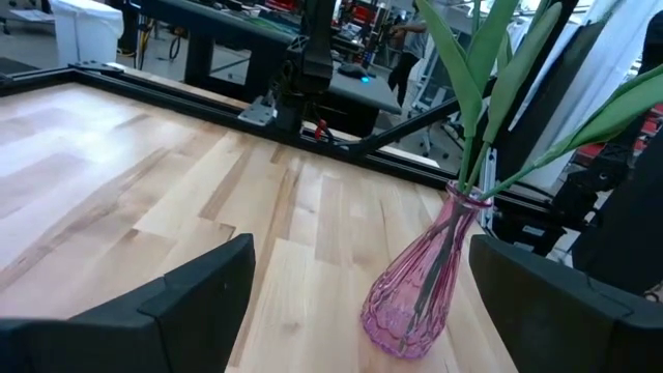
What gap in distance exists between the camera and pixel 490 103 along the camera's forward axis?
229 millimetres

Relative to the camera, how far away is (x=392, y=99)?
985mm

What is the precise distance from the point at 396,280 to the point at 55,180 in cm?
34.6

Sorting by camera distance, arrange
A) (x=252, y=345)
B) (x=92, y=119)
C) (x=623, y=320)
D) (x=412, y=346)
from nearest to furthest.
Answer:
(x=623, y=320)
(x=252, y=345)
(x=412, y=346)
(x=92, y=119)

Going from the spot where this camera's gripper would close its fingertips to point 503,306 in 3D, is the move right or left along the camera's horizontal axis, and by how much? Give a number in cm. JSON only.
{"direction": "right", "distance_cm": 3.5}

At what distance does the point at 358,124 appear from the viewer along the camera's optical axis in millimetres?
924

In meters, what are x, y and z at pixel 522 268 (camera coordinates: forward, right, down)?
(0.081, 0.046, 0.019)

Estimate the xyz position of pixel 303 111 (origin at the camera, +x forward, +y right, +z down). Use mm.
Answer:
(603, -56, -140)

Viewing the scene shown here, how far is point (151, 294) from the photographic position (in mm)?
66

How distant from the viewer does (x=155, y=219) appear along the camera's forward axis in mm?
331

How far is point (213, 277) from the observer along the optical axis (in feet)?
0.25

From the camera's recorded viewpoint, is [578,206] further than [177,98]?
Yes

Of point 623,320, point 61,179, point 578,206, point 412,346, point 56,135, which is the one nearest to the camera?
point 623,320

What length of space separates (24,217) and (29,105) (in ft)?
0.86

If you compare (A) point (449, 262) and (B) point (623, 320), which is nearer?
(B) point (623, 320)

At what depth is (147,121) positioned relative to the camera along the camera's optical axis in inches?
20.23

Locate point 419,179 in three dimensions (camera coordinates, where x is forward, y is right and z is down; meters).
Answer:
(0.637, 0.161, -0.018)

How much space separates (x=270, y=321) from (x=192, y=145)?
323 millimetres

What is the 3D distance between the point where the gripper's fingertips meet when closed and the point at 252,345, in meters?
0.18

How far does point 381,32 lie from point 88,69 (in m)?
3.81

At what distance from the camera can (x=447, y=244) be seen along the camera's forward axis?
0.813 ft

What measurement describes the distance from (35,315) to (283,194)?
0.28 meters

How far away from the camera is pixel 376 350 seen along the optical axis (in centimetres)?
27.2

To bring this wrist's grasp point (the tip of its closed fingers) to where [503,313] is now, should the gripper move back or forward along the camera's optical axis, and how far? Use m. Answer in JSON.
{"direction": "back", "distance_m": 0.020}

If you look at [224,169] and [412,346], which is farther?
[224,169]

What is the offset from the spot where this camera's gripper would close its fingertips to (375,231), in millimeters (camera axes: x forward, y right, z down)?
(330, 44, 36)

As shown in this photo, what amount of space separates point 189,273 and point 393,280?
0.22m
